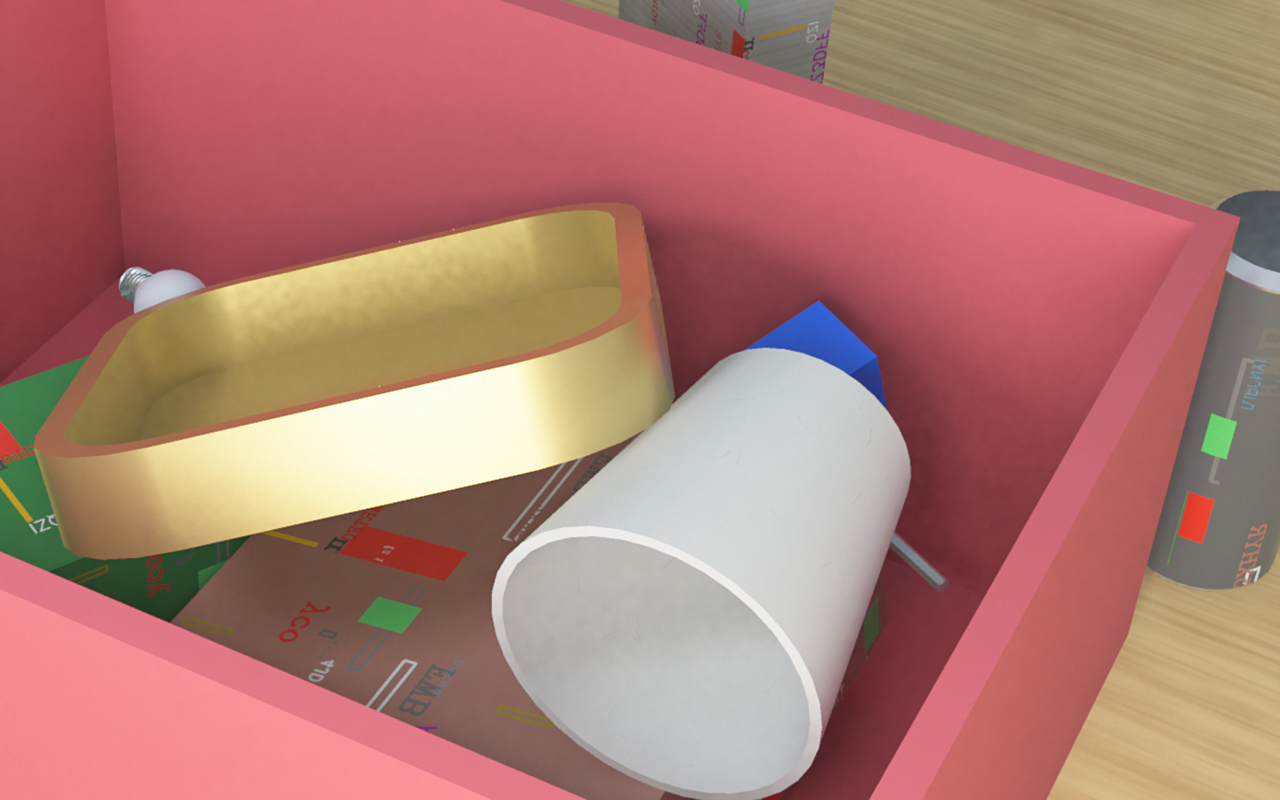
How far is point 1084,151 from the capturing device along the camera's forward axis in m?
1.067

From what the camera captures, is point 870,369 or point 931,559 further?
point 931,559

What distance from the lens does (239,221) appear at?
0.912m

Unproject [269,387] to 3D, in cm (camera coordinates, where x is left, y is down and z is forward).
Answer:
(11.1, -0.4, 76.7)

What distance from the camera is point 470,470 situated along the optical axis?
0.640 m

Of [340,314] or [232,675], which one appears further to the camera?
[340,314]

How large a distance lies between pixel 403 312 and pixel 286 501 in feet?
0.558

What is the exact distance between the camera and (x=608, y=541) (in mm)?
676

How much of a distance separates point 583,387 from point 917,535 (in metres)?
0.242

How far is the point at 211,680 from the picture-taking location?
0.572 metres

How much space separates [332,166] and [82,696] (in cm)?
31.6

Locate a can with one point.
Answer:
(1231, 423)

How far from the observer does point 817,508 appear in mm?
628

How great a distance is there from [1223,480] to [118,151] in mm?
404

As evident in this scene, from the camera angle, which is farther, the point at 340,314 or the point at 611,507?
the point at 340,314

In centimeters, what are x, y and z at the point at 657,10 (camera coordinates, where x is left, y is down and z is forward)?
(-0.7, -14.9, 97.7)

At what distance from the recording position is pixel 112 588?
2.510ft

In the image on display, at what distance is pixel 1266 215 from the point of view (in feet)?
2.638
